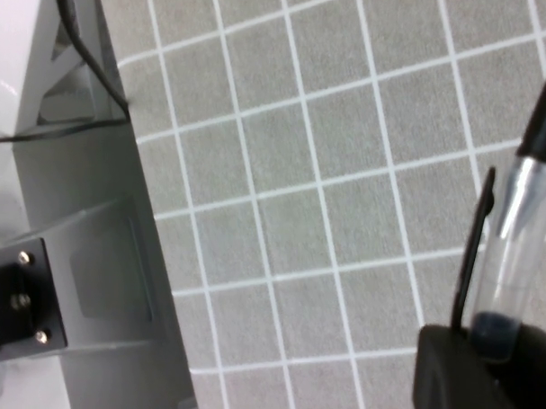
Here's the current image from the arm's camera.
> At what distance from the camera does the point at (x=520, y=44) appear, in centimetres?
The point at (x=520, y=44) lies at roughly 26.3 cm from the camera.
> Please estimate how far the point at (x=382, y=174) lies from the point at (x=520, y=44). Report lengths in centimetres.
Straight-line distance, the point at (x=382, y=174) to the point at (x=520, y=44): 8.8 cm.
> Depth of the point at (x=138, y=222) from the viewer, in centimetres?
The photo places the point at (x=138, y=222) at a depth of 56.1 cm.
> I'd like the distance from the camera to the point at (x=275, y=40). Report lengths in centimetres.
The camera's distance to the point at (x=275, y=40) comes out to 30.5 cm.
